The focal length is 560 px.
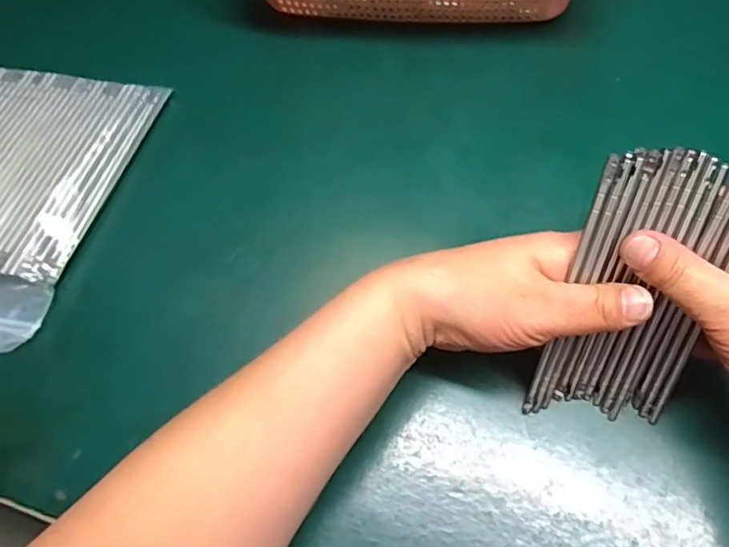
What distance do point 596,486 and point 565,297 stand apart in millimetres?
107

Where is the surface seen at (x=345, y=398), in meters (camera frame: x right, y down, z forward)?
(-0.006, 0.053, 0.260)

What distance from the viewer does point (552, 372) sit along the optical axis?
0.908 feet

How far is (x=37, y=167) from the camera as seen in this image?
0.39m

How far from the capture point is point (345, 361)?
10.14 inches

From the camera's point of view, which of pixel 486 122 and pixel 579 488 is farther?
pixel 486 122

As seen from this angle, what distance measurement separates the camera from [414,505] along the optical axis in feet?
0.95

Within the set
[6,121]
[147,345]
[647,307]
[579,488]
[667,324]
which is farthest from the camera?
[6,121]

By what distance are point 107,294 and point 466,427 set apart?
0.23 m

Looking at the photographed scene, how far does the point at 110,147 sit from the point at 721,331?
0.38 m

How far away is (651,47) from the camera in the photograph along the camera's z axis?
1.307 ft

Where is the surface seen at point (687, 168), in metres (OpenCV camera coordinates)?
(0.131, -0.042, 0.206)

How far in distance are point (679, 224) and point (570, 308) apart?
59 millimetres

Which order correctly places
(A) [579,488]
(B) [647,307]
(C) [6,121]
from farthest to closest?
(C) [6,121] > (A) [579,488] > (B) [647,307]

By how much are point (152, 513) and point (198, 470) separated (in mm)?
21

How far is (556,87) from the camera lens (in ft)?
1.28

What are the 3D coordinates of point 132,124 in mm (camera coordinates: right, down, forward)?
(-155, -105, 411)

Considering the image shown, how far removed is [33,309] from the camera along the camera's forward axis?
0.36 meters

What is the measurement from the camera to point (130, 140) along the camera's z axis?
407mm

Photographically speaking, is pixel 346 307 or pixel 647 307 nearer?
pixel 647 307

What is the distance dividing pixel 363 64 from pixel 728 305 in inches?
12.39

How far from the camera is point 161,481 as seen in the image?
25.3cm
